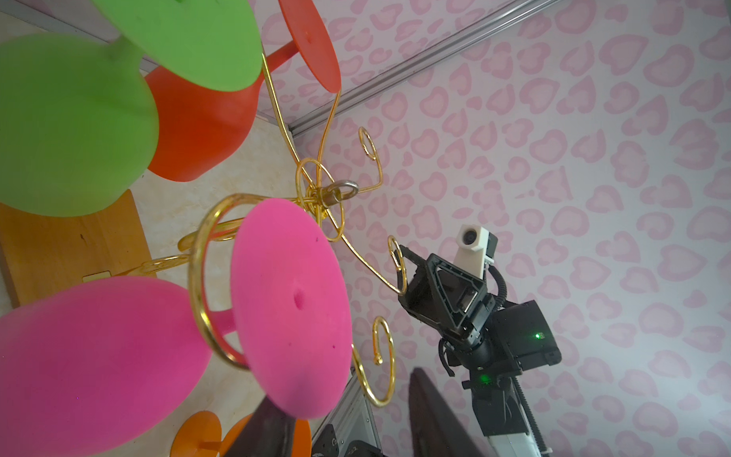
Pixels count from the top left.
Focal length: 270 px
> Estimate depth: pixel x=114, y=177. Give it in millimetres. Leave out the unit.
154
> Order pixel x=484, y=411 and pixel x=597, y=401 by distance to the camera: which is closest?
pixel x=484, y=411
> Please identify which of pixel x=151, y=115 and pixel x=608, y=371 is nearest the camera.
pixel x=151, y=115
